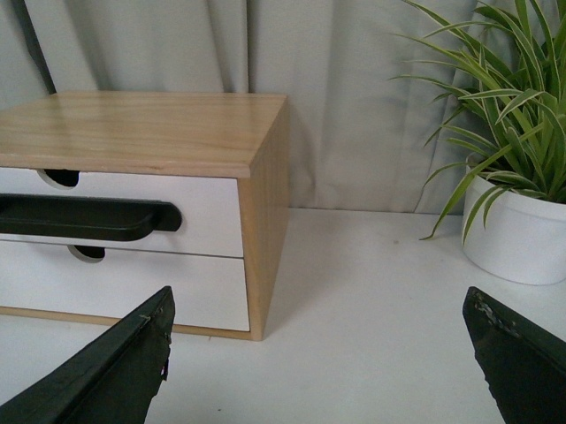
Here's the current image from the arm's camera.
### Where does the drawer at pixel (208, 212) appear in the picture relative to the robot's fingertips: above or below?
above

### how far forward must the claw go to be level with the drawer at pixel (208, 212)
0.186 m

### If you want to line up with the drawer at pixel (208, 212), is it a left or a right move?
left

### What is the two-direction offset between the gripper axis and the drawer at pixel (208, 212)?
left by 0.073 m, down by 0.078 m

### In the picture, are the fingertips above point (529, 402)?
yes

